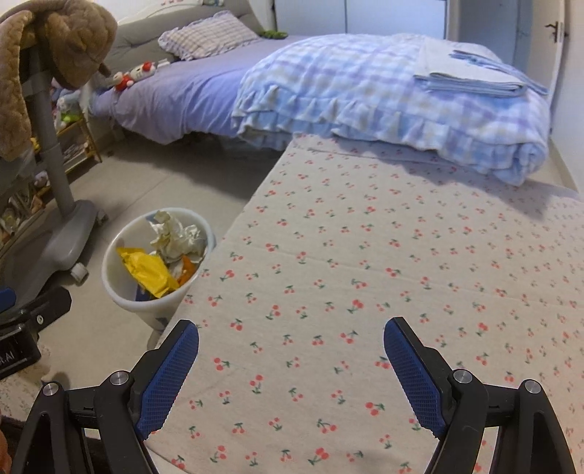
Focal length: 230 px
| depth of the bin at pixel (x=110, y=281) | 318 mm |
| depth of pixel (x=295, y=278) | 303 mm |
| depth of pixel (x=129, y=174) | 1173 mm |
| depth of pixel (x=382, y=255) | 317 mm |
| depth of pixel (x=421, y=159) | 442 mm |
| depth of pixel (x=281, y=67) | 494 mm |
